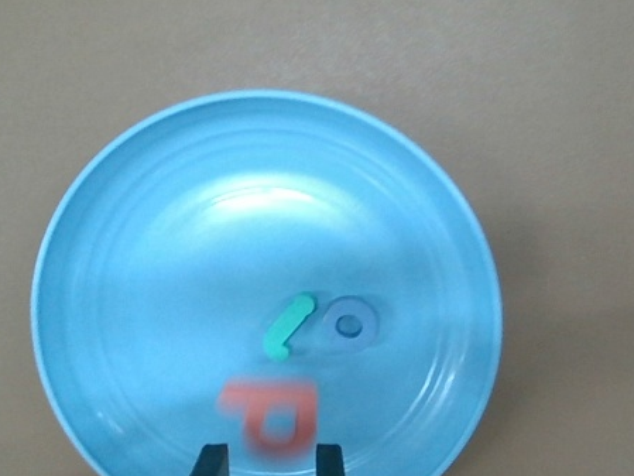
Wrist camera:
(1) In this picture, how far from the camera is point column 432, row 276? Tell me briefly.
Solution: Close to 0.236 m.
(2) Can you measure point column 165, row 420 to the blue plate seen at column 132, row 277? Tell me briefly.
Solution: Just about 0.069 m.
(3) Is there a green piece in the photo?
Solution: Yes, there is
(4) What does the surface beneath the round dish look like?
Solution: A plain brownish-grey surface
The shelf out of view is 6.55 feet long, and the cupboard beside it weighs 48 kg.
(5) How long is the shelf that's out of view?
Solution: The shelf is 6.55 feet long.
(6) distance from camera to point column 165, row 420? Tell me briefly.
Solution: Depth: 0.249 m.
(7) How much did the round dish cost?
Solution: Can't tell from the photo
